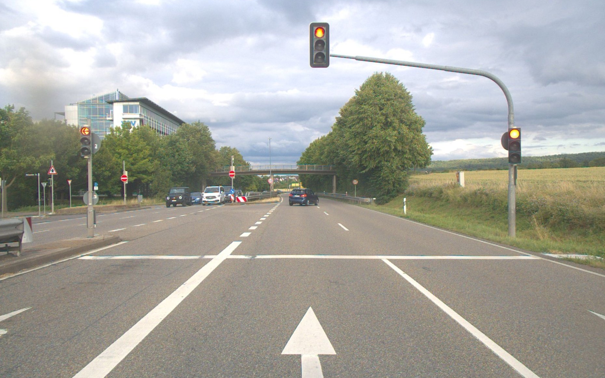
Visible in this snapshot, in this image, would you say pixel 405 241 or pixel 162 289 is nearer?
pixel 162 289

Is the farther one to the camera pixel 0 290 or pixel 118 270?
pixel 118 270

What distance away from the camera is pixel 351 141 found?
179 feet

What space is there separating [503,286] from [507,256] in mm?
4063

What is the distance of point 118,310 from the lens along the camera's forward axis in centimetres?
662

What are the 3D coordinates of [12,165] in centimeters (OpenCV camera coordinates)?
(-2952, -232, 5374)

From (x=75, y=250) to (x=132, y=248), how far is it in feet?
5.48

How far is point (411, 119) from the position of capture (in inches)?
2174

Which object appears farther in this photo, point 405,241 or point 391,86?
point 391,86

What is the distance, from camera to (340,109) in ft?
204

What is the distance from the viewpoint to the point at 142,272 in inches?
384

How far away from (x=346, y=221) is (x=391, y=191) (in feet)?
101

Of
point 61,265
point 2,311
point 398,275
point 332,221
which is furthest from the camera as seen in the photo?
point 332,221

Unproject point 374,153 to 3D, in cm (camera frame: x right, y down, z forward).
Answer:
(741, -349, 5396)

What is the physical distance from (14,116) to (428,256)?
57908 mm

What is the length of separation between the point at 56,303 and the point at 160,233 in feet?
37.1

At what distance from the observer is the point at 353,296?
7.33m

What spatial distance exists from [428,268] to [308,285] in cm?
303

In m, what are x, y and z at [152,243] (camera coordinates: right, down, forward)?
(-4.29, 1.47, 15.06)

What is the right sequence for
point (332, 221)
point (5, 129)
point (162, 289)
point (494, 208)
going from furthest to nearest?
point (5, 129)
point (494, 208)
point (332, 221)
point (162, 289)

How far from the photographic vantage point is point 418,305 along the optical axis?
269 inches

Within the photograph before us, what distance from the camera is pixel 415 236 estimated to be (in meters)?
17.2

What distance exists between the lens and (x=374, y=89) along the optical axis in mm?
56202
